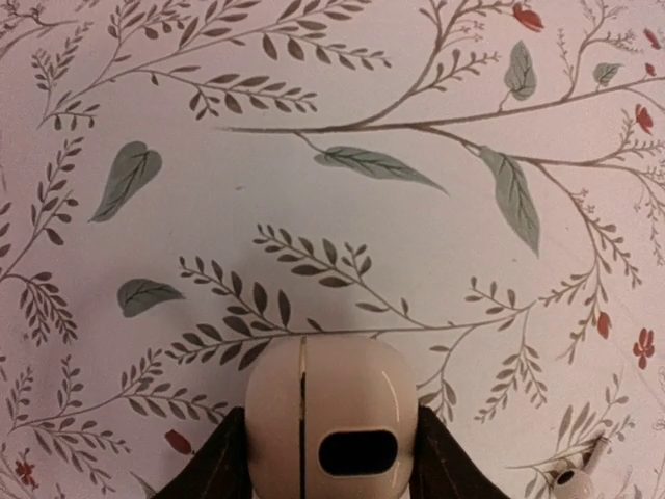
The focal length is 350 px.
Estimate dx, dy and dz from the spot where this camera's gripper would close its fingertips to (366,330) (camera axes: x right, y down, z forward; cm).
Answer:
(1.0, -2.7, 0.7)

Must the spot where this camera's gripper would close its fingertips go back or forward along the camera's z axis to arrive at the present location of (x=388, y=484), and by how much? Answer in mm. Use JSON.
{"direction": "back", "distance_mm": 22}

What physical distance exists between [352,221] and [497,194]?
49 millimetres

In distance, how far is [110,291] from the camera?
0.10 m

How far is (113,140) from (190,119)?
0.03 m

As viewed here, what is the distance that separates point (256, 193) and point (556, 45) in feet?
0.47

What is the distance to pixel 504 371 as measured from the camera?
0.10 metres

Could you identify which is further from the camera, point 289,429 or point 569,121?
point 569,121

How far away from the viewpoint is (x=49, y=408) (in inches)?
3.66

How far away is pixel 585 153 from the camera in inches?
4.37

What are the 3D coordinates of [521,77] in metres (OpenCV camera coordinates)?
(0.074, -0.065, 0.113)

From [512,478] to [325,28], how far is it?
0.18 m

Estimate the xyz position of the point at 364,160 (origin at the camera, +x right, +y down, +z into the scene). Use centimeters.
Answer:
(1.1, -2.6, 10.7)

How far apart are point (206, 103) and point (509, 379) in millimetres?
136

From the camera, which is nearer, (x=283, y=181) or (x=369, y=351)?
(x=369, y=351)

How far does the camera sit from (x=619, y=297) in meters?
0.10

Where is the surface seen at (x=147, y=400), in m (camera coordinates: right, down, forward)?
(-0.058, 0.050, 0.096)

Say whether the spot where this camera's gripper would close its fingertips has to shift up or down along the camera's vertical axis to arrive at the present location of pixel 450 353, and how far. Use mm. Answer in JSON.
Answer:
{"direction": "up", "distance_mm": 18}

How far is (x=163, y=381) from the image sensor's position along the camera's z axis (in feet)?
0.32

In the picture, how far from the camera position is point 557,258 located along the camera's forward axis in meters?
0.11

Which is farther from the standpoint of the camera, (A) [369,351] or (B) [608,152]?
(B) [608,152]

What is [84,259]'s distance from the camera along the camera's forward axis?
0.10 m

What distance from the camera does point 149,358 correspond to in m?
0.10

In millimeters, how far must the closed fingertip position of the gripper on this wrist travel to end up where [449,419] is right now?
38
